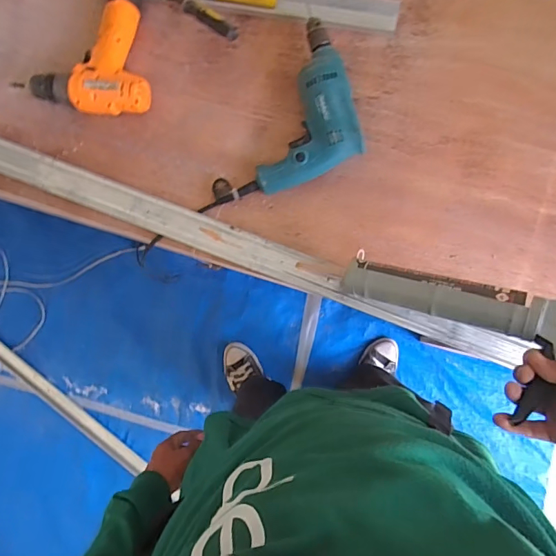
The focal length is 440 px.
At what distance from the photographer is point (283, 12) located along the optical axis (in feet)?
2.262

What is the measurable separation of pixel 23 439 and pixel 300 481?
55.10 inches

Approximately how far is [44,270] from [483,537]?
4.932ft

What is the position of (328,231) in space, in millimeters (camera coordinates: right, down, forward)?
(77, -71, 675)

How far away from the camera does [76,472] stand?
1.349 m

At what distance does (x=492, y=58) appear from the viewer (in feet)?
2.253

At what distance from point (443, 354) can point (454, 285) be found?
0.873 meters

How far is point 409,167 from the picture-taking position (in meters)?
0.682

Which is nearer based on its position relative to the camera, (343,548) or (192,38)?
(343,548)

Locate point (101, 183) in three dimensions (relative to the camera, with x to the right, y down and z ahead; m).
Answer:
(-0.265, -0.141, 0.666)

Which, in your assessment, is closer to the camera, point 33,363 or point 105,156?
point 105,156

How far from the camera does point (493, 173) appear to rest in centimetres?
68.0

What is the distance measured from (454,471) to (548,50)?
26.41 inches

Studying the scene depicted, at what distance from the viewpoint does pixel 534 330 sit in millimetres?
489

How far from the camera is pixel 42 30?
0.710 m

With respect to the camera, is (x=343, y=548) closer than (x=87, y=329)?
Yes

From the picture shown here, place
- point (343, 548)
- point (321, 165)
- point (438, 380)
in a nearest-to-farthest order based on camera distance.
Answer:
point (343, 548), point (321, 165), point (438, 380)

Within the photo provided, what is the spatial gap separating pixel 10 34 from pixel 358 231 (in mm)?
642

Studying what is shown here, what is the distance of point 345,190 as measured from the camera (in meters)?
0.677

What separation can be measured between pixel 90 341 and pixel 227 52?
1.034 m

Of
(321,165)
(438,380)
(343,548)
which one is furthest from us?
(438,380)

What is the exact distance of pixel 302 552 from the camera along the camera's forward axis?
0.246 meters

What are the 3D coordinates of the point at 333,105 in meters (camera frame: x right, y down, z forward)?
(0.079, -0.245, 0.630)
